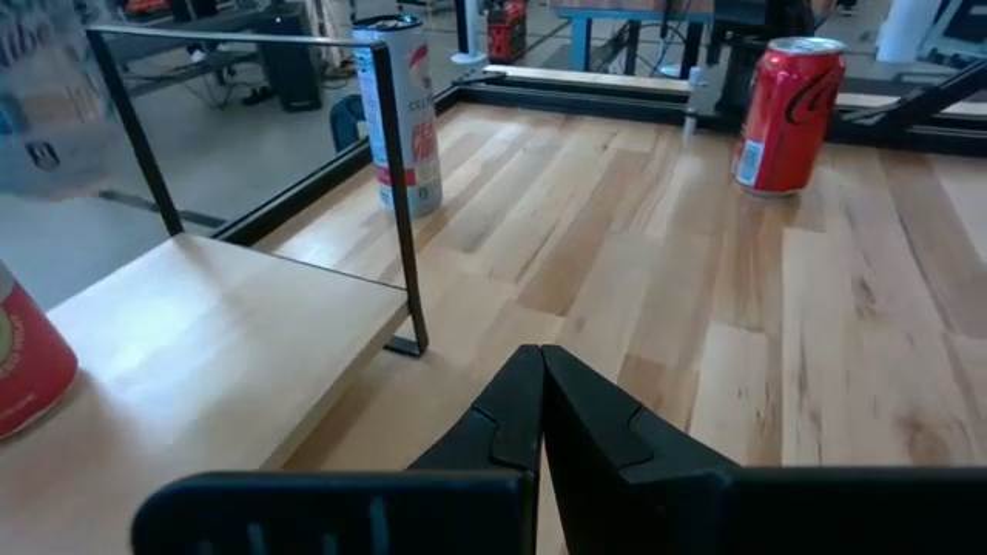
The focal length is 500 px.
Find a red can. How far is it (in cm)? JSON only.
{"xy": [799, 67], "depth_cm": 38.3}
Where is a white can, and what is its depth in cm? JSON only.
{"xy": [59, 128], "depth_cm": 22.0}
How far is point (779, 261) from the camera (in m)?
0.375
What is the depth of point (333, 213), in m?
0.462
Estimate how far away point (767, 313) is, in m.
0.330
